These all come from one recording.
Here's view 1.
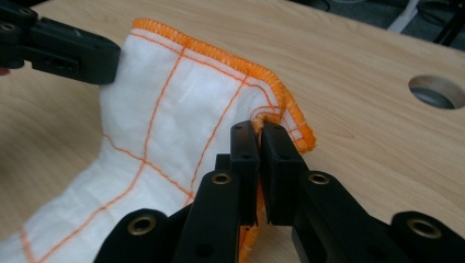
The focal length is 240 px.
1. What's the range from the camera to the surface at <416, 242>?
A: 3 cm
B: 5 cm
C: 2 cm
B
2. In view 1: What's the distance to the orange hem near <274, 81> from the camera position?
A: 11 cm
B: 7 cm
A
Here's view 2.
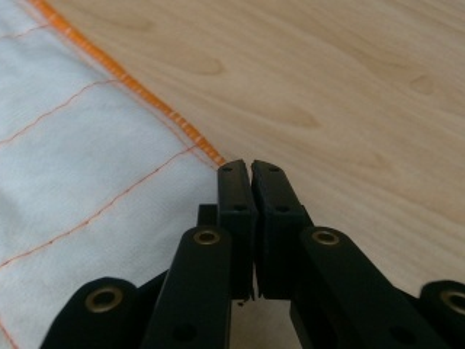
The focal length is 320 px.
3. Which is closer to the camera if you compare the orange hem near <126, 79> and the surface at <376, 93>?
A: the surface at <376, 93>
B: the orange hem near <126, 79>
B
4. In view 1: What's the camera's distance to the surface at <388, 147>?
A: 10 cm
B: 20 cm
B
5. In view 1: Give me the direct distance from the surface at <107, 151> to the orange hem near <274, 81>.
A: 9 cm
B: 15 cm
B
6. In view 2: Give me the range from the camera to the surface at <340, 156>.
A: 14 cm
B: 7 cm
A
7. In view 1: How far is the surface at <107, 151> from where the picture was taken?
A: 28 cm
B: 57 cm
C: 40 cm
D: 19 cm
D
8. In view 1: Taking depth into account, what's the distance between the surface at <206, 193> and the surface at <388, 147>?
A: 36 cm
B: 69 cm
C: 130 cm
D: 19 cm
D
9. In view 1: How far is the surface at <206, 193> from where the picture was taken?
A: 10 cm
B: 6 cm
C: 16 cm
B
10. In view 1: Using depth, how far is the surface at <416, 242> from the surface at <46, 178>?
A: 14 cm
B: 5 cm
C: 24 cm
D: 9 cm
C
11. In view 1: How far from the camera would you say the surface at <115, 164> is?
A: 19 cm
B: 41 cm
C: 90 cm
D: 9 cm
A
